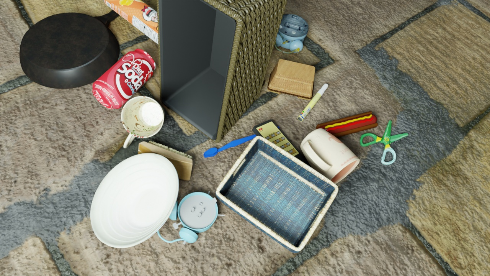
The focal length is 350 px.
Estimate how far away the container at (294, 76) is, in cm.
84.9
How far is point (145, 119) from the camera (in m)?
0.68
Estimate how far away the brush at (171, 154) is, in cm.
71.3
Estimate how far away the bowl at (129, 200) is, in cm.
64.0
